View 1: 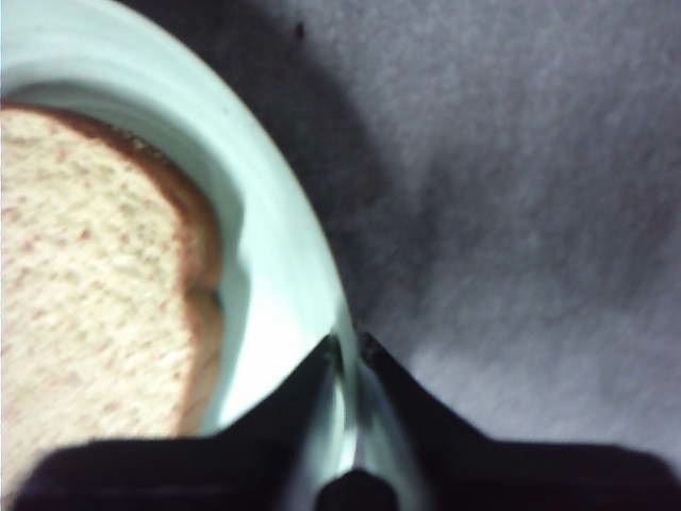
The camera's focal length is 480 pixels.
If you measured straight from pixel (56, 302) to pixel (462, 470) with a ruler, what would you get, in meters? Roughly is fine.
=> 0.13 metres
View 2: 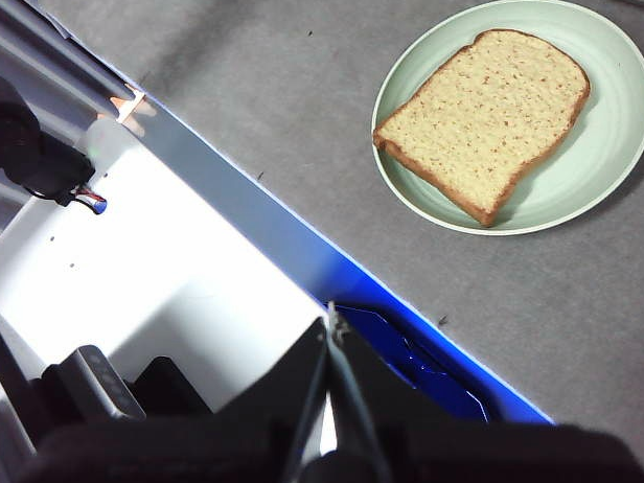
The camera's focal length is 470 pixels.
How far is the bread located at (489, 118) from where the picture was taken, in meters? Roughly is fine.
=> 0.35 metres
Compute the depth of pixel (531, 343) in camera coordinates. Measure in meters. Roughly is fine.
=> 0.32 metres
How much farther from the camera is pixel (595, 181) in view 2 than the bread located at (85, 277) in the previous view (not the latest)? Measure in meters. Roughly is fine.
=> 0.19 metres
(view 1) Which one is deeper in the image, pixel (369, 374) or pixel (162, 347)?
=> pixel (162, 347)
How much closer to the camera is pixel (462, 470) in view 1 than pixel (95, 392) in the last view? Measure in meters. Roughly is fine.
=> 0.25 metres
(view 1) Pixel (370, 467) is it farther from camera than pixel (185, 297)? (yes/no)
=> no
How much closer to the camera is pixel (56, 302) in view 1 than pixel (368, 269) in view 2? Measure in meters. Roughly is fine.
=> 0.24 metres
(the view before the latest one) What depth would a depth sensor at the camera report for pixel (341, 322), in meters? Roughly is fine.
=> 0.13 metres
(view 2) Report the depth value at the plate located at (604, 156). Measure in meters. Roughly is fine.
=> 0.33 metres
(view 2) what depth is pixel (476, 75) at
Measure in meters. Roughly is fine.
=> 0.37 metres
